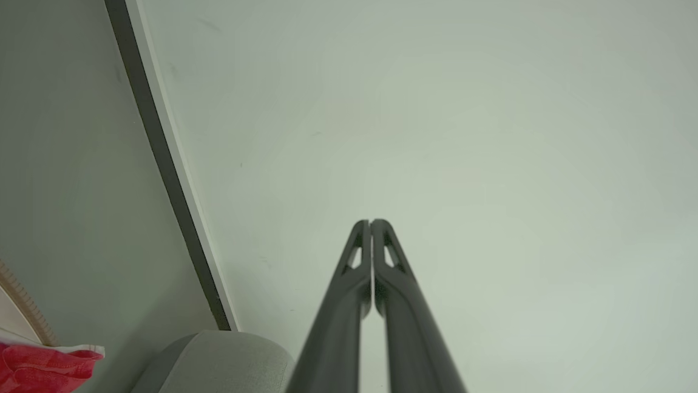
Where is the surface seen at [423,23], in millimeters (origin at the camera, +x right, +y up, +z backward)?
(119, 279, -458)

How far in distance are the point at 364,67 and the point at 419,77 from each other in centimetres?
9.7

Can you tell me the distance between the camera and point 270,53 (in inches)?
20.21

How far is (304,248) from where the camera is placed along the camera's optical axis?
76.9 cm

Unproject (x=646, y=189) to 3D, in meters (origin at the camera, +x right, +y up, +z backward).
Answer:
(0.591, 0.012, -0.541)

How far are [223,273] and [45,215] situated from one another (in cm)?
48.6

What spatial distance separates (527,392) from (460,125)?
1017 mm

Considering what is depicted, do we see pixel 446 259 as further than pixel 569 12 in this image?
Yes

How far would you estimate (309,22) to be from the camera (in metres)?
0.48

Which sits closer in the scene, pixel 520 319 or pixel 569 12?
pixel 569 12

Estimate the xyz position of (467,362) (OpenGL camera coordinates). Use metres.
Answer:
(0.377, -0.530, -0.937)

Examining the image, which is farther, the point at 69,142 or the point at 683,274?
the point at 683,274

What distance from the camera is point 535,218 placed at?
625 mm

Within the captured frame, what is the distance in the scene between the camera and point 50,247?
42.9 cm

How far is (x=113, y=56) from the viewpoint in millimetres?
493

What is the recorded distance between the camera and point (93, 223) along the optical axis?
0.50 metres

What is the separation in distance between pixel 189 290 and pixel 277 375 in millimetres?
341

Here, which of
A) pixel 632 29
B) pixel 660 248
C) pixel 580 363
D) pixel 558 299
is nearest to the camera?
pixel 632 29

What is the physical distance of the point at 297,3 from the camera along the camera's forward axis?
1.523 ft

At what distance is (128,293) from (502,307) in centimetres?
86.9

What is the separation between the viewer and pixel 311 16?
473 mm

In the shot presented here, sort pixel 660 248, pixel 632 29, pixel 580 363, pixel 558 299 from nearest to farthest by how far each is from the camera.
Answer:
pixel 632 29
pixel 660 248
pixel 558 299
pixel 580 363

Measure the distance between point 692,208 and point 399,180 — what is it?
601 millimetres
